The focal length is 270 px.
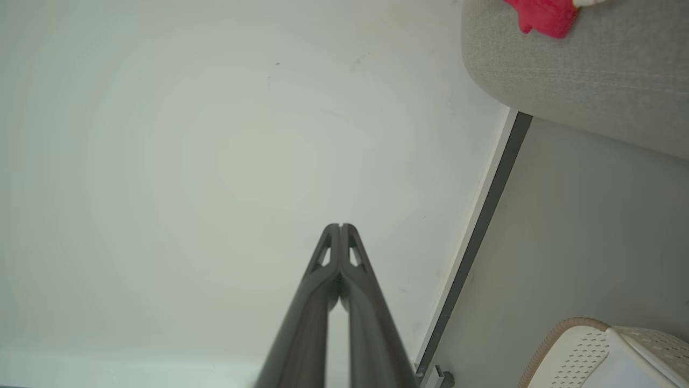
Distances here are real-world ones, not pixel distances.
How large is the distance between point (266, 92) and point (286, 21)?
5.31 inches

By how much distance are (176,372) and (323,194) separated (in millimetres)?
940

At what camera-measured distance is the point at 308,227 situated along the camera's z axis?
2.367 feet

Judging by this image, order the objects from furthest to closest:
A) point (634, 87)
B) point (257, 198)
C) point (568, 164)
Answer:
point (257, 198) > point (568, 164) > point (634, 87)

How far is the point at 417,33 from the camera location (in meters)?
0.517

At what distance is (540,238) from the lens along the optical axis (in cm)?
58.2

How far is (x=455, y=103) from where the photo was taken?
1.929 feet

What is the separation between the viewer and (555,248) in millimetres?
542

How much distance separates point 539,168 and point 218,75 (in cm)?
72.8

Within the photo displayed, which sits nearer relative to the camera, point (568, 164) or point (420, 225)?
point (568, 164)

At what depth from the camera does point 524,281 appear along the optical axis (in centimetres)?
62.1

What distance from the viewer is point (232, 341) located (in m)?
0.924

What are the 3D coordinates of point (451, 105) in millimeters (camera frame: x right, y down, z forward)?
(243, -246, 591)

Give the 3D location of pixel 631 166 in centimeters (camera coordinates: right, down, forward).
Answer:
(47.0, -7.8, 40.8)

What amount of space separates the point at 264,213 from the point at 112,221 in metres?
0.387

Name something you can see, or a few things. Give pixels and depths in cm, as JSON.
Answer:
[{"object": "seat", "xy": [582, 75], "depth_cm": 17.9}, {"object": "clothing", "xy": [541, 16], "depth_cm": 17.4}]

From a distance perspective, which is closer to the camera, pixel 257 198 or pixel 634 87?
pixel 634 87

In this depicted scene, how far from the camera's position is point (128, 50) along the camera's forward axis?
49.0cm
